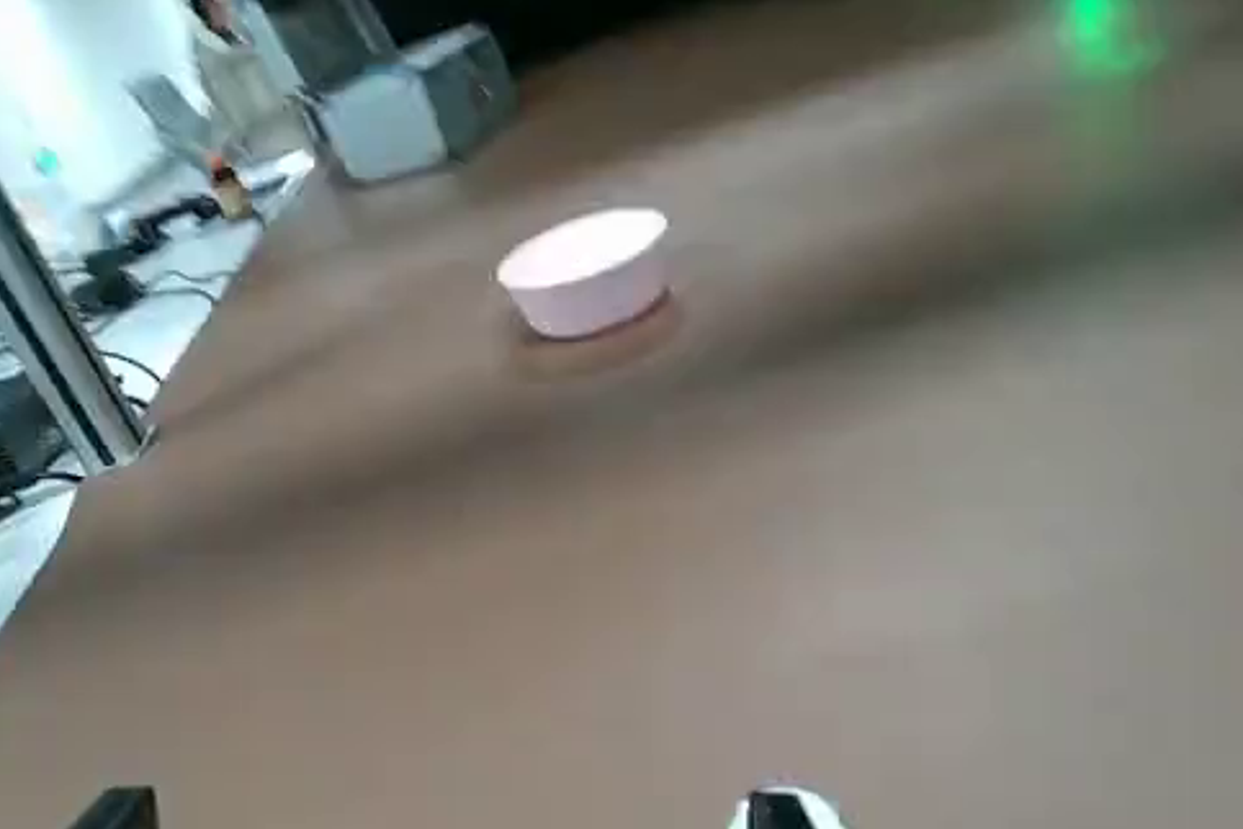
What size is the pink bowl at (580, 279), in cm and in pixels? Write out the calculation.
True span ≈ 9.6 cm
Opposite edges: (518, 303), (654, 248)
Span in the image = √((654 - 518)² + (303 - 248)²) = 147 px
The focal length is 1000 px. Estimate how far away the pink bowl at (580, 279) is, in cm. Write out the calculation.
Distance = focal length · true span / span in the image = 1000 · 9.6 / 147 = 65.3 cm
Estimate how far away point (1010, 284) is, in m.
0.535
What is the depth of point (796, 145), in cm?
85.6
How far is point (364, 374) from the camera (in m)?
0.754
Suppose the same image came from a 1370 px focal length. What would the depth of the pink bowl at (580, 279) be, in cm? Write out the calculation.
Distance = focal length · true span / span in the image = 1370 · 9.6 / 147 = 89.5 cm
